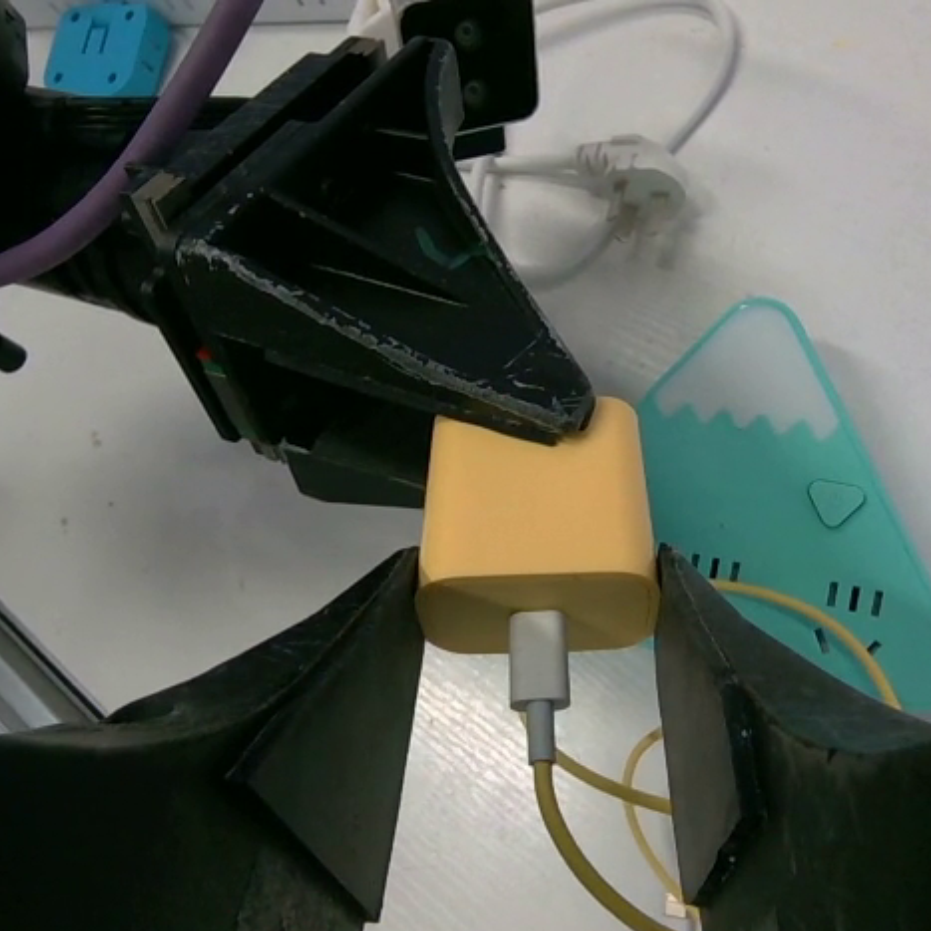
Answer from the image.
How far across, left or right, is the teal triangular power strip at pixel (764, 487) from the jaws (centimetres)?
right 6.5
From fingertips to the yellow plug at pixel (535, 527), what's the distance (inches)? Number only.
0.7
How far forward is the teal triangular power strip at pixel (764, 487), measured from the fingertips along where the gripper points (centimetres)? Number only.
7.0
